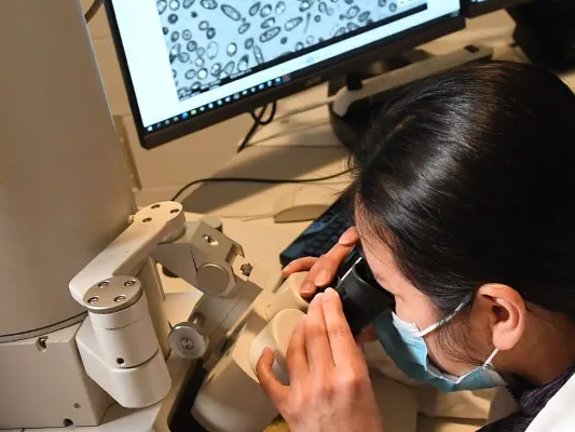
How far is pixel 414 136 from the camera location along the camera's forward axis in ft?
2.28

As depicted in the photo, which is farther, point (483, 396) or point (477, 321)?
point (483, 396)

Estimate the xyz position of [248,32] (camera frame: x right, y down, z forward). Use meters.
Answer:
(-0.05, -0.22, 1.17)

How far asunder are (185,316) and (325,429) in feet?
0.54

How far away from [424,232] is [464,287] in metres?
0.06

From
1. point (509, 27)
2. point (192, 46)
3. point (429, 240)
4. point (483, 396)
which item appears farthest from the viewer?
point (509, 27)

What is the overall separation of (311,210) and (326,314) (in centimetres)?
42

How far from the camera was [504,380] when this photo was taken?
33.2 inches

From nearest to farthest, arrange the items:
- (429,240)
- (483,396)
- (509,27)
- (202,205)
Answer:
1. (429,240)
2. (483,396)
3. (202,205)
4. (509,27)

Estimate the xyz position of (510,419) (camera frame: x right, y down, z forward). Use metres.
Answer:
(0.19, 0.18, 0.83)

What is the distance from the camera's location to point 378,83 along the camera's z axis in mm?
1428

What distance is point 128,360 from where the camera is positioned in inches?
29.5

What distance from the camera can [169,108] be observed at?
3.66 ft

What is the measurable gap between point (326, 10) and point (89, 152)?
1.89 feet

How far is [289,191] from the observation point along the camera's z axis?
1298 mm

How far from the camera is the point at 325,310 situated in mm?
820

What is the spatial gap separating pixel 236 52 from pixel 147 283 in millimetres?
436

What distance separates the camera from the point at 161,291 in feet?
2.82

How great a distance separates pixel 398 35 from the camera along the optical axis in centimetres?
134

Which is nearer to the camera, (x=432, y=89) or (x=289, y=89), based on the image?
(x=432, y=89)

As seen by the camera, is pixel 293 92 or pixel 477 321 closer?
pixel 477 321

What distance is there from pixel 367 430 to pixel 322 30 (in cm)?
62

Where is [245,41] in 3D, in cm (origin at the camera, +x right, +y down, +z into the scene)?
(-5, -21, 117)
